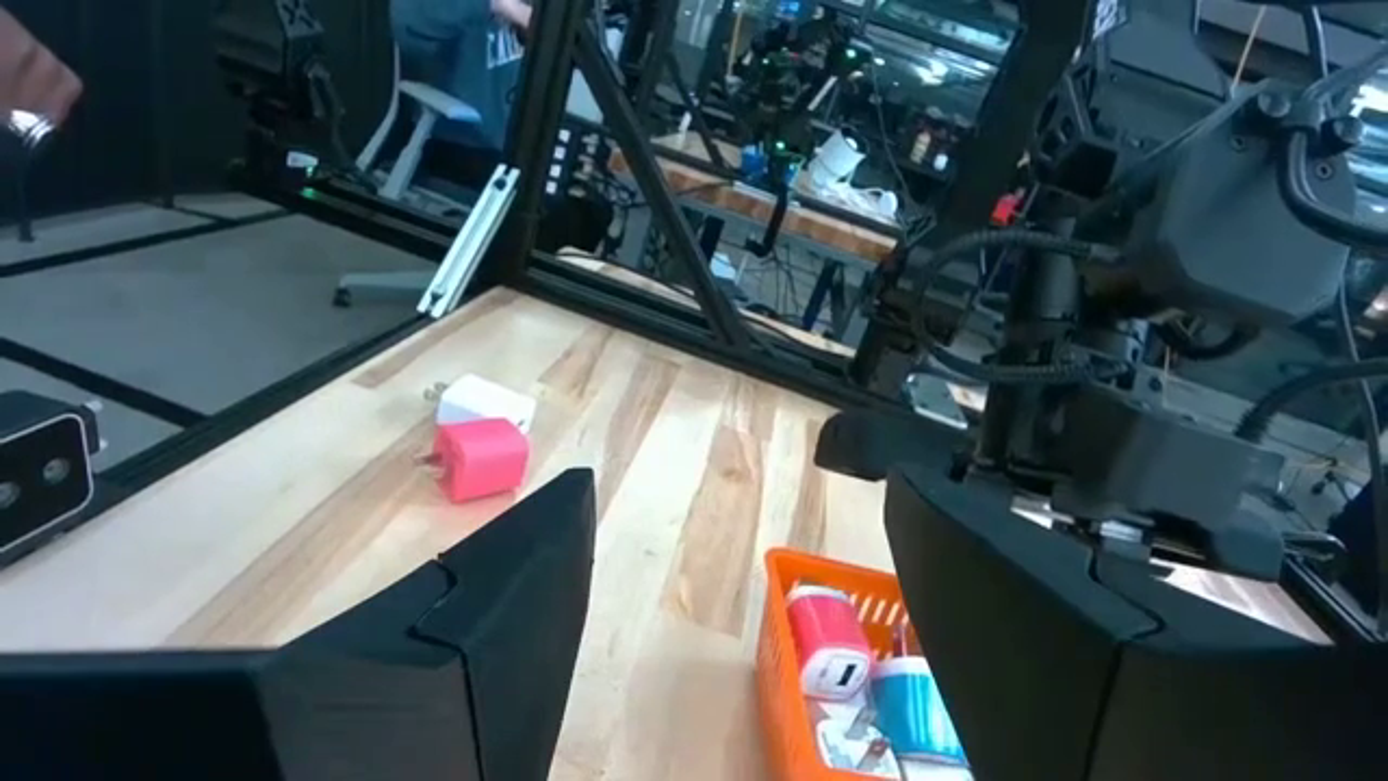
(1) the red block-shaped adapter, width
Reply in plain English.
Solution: The breadth of the red block-shaped adapter is about 4.5 centimetres.
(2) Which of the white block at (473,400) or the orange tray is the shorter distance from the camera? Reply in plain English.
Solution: In this photo, of the white block at (473,400) and the orange tray, the one closer to the camera is the orange tray.
